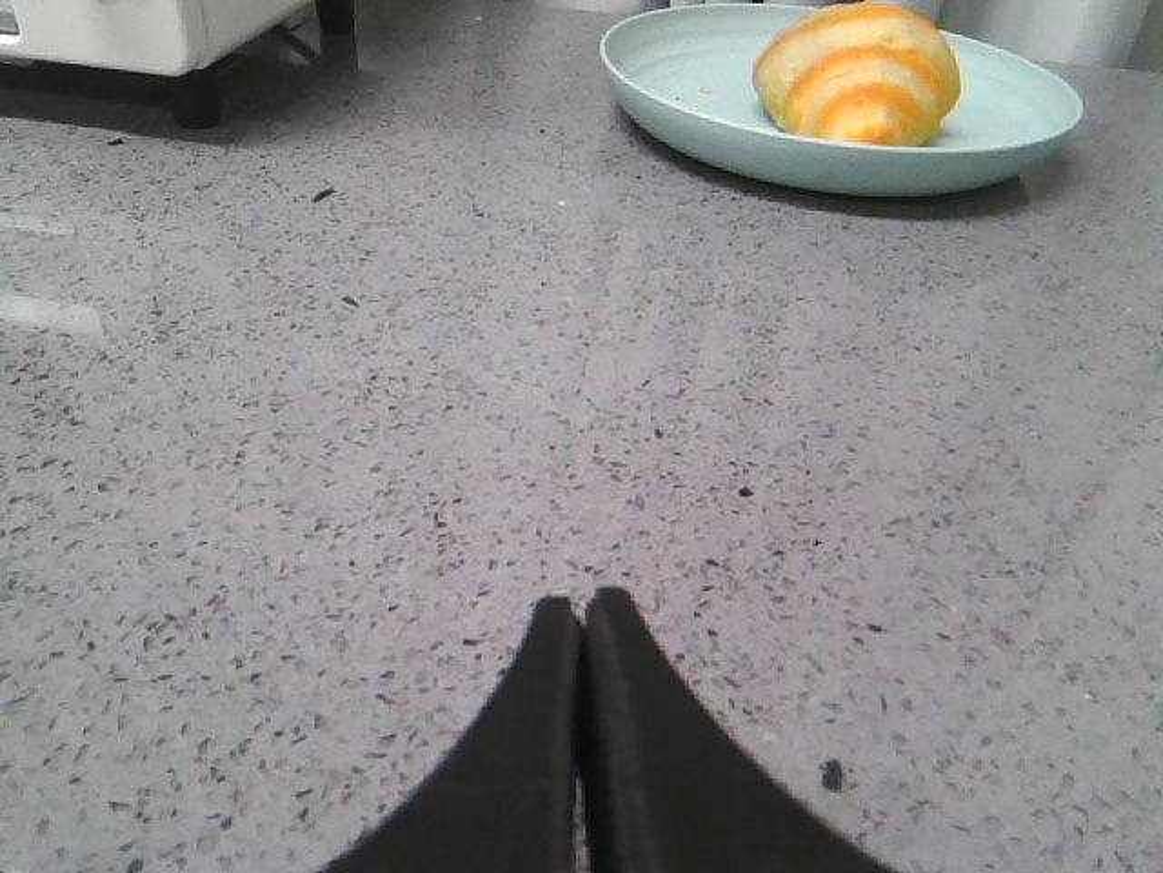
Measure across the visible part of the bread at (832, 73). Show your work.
Physical size ≈ 8.2 cm
Edges: (755, 73), (958, 73)
Size in pixels = 958 − 755 = 203 px
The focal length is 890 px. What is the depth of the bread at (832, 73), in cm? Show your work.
Distance = focal length × physical size ÷ size in pixels = 890 × 8.2 ÷ 203 = 36.0 cm
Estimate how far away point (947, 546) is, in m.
0.195
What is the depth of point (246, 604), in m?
0.170
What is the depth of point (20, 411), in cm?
21.0
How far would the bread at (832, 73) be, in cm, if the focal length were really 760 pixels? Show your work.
Distance = focal length × physical size ÷ size in pixels = 760 × 8.2 ÷ 203 = 30.7 cm
